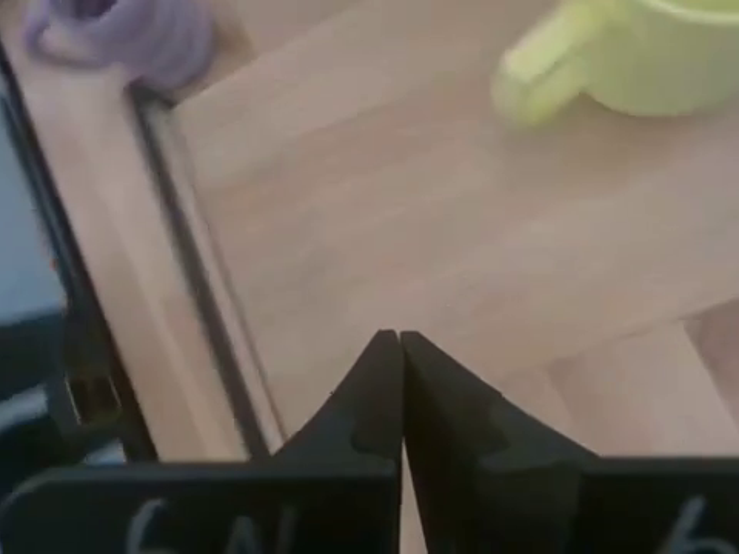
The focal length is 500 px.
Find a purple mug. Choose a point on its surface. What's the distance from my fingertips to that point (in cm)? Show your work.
Where the fingertips would meet: pixel (403, 362), depth ≈ 10.9 cm
Purple mug: pixel (150, 36), depth ≈ 37.5 cm
Forward = object depth - fingertip depth = 37.5 - 10.9 = 26.6 cm
Right of the fingertips ≈ -16.5 cm
Down from the fingertips ≈ -20.0 cm
Straight-line distance = √(forward² + right² + down²) = √(26.6² + (-16.5)² + (-20.0)²) = 37.1 cm
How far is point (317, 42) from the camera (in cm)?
26.1
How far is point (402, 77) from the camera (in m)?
0.25
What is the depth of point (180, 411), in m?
0.45
